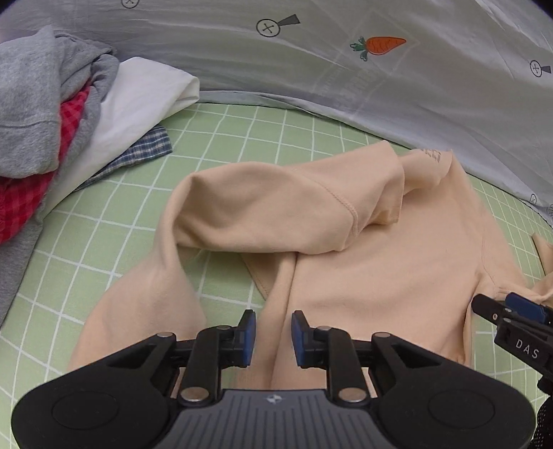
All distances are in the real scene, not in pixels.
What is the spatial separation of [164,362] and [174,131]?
0.918ft

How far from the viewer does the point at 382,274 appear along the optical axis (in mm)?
180

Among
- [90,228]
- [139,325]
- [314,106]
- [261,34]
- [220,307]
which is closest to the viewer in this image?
[139,325]

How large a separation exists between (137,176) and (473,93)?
43.3 centimetres

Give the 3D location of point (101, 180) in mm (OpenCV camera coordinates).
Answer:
(-180, -51, 232)

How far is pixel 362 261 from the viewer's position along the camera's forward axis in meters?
0.182

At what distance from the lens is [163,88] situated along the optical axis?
250 mm

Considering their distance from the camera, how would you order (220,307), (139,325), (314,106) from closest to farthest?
(139,325)
(220,307)
(314,106)

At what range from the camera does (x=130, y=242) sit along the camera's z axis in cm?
19.7

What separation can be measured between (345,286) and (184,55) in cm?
30.2

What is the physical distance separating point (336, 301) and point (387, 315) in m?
0.039

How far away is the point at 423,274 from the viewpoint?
0.613 feet

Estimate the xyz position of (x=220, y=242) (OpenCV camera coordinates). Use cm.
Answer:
(-3.6, 1.1, 17.1)

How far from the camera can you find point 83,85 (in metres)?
0.212

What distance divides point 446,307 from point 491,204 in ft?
0.784

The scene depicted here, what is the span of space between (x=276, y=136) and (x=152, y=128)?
5.44 inches

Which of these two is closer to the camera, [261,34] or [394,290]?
[394,290]

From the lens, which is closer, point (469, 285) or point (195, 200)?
point (195, 200)

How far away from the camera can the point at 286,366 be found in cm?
14.3

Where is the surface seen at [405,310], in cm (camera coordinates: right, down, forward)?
(9.3, 6.0, 16.9)

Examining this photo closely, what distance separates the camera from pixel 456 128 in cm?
31.3

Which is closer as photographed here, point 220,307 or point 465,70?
point 220,307

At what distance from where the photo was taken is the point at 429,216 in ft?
0.721
